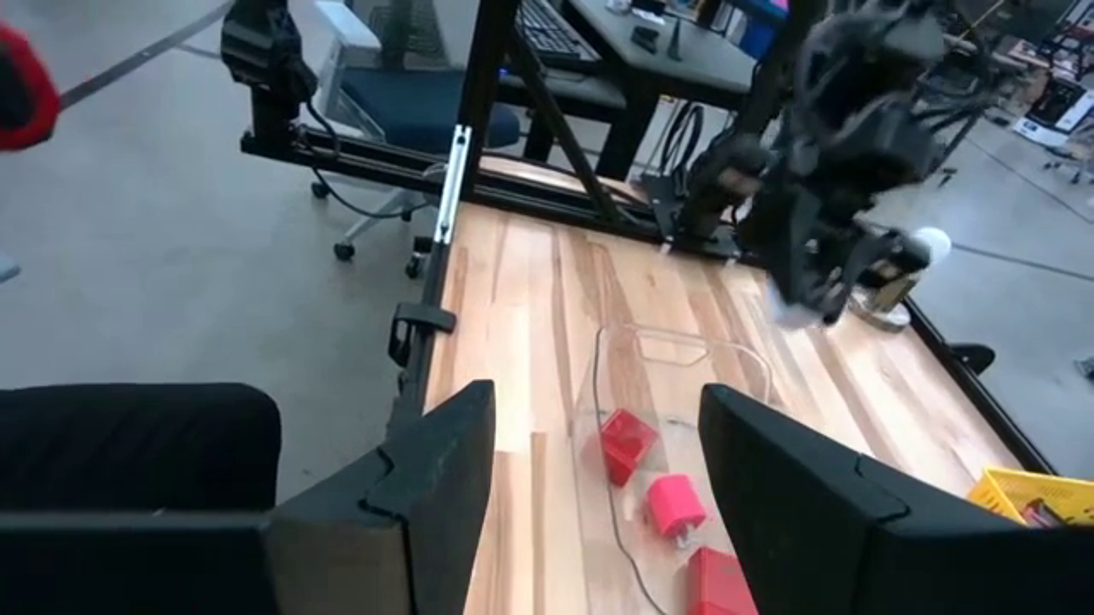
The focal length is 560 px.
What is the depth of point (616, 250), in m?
0.800
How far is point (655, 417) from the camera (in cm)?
57.1
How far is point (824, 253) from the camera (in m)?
0.416
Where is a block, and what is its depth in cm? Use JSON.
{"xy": [677, 513], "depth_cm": 44.5}
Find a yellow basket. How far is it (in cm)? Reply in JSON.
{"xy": [1009, 487], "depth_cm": 57.5}
